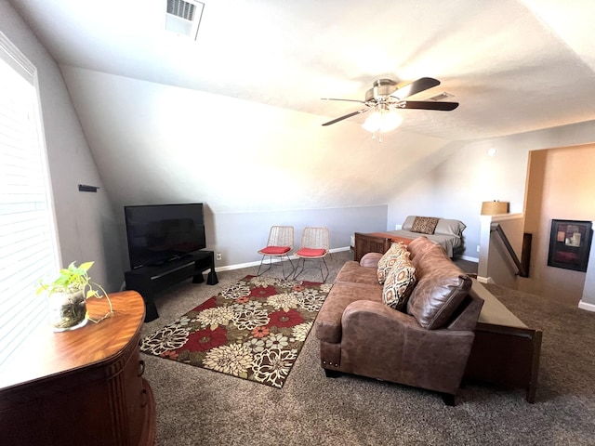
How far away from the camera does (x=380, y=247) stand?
443 cm

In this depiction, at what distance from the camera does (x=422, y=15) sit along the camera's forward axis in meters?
1.42

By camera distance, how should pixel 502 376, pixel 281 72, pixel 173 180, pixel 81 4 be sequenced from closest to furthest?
pixel 81 4 → pixel 502 376 → pixel 281 72 → pixel 173 180

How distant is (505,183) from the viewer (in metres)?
4.55

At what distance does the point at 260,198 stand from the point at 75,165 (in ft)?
8.25

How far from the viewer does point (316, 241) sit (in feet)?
15.3

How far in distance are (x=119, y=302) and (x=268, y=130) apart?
2.51m

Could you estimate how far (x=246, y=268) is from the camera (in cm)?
448

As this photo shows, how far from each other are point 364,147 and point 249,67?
2591mm

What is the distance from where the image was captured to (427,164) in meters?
5.37

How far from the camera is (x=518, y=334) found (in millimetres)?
1579

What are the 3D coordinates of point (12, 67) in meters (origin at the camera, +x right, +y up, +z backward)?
(-1.53, 0.83, -1.32)

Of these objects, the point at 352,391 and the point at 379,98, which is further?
the point at 379,98

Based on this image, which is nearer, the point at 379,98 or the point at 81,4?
the point at 81,4

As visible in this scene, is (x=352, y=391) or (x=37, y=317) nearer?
(x=37, y=317)

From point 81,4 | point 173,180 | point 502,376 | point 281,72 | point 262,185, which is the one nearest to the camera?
point 81,4

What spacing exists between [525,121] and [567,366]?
322 centimetres

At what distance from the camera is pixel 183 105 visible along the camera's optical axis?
8.51 ft

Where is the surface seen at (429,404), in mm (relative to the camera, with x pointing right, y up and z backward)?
(880, -1207, -1633)

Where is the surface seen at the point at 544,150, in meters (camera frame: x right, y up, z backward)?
(4.61, 1.35, -4.59)

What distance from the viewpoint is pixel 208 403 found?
165cm

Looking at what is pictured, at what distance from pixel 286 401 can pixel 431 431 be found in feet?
2.92

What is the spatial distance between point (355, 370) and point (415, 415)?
0.42 metres
